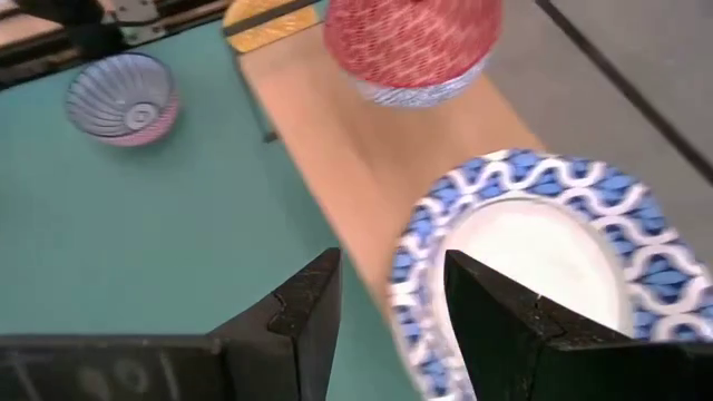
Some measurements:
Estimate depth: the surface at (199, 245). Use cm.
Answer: 41.7
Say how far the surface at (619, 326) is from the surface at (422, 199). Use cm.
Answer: 15.6
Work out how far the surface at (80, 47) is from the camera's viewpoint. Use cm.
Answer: 49.7
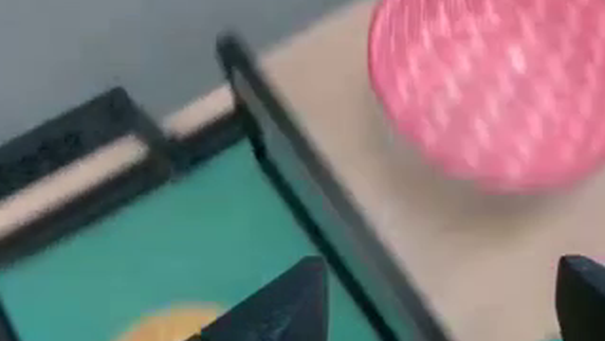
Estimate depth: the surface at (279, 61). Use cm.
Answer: 31.9
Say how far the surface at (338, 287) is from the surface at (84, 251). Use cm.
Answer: 18.0
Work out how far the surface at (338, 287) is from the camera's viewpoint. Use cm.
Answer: 43.7
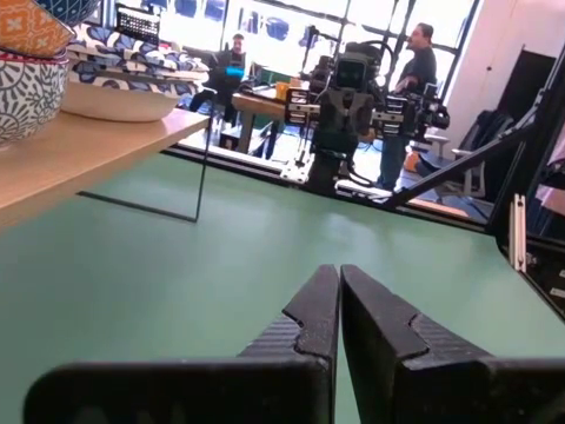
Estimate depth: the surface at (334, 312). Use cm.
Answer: 7.4
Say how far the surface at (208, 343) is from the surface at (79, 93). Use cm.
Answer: 23.7
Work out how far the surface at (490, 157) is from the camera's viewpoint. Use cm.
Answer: 69.7
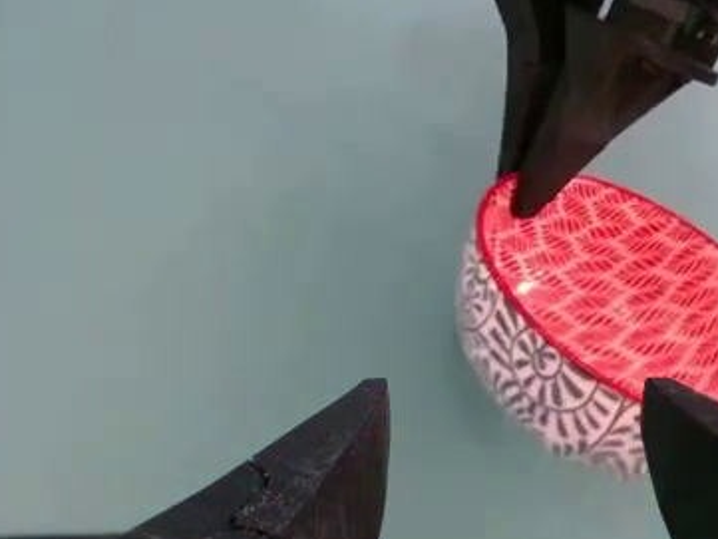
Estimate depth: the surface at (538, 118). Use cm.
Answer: 22.7
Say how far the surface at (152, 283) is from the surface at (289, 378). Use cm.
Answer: 6.3
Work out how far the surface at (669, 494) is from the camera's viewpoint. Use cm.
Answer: 8.8
